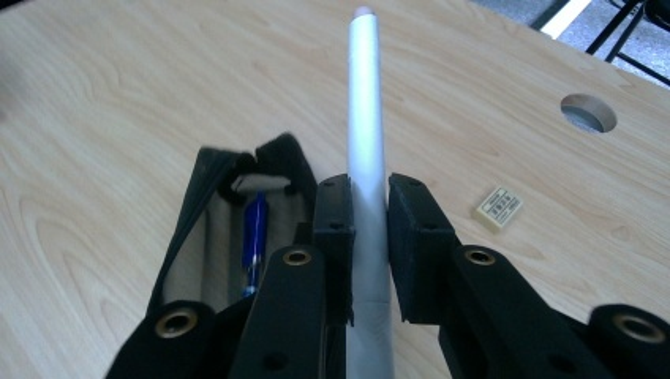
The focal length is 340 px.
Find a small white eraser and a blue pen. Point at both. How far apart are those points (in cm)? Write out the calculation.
Small white eraser: at (496, 207), depth ≈ 25.3 cm
Blue pen: at (255, 240), depth ≈ 24.5 cm
Gap across the image ≈ 17.8 cm
Depth gap = 25.3 - 24.5 = 0.8 cm
Total distance = sqrt(gap across the image^2 + depth gap^2) = sqrt(17.8^2 + 0.8^2) = 17.8 cm
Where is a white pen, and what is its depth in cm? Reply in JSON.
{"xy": [367, 133], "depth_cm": 12.4}
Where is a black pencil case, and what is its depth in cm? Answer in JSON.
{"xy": [231, 229], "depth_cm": 25.3}
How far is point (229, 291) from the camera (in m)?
0.230
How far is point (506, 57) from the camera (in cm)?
36.0
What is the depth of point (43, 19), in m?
0.375
